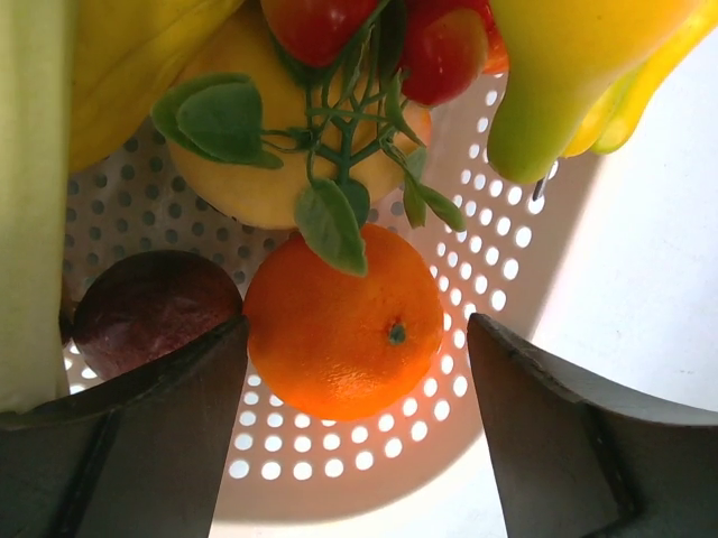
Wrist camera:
Operator: From the camera, how far is the spot at pixel (123, 201)?
A) 11.6 cm
B) 7.2 cm
C) 18.8 cm
D) 4.4 cm
Robot: C)
Operator: Depth to the spot at pixel (379, 137), please.
A) 6.3 cm
B) 11.9 cm
Robot: B)
Operator: distance camera the spot at pixel (427, 439)
A) 15.6 cm
B) 11.0 cm
Robot: A)
Operator: distance from camera to the spot at pixel (472, 26)?
A) 4.6 cm
B) 1.0 cm
C) 2.1 cm
D) 10.2 cm
Robot: D)
Operator: So how far away from us is the spot at pixel (362, 388) in this picture?
A) 14.2 cm
B) 7.3 cm
Robot: A)
Operator: How far does the spot at pixel (120, 457) lie from the point of view of this shot?
A) 7.1 cm
B) 4.7 cm
C) 3.2 cm
D) 10.5 cm
Robot: A)
Operator: Camera distance of the spot at pixel (429, 299)?
A) 15.1 cm
B) 10.7 cm
Robot: A)
Operator: How much is the distance from the spot at pixel (379, 137) to the spot at pixel (120, 457)?
A) 6.4 cm
B) 2.9 cm
C) 9.4 cm
D) 4.3 cm
Robot: C)
